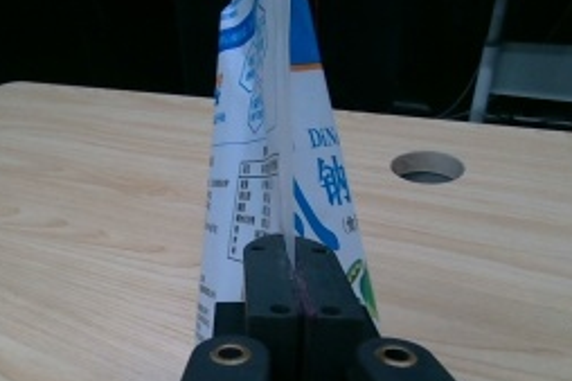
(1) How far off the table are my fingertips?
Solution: Approximately 9.7 cm
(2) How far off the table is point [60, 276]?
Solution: Approximately 0.0 cm
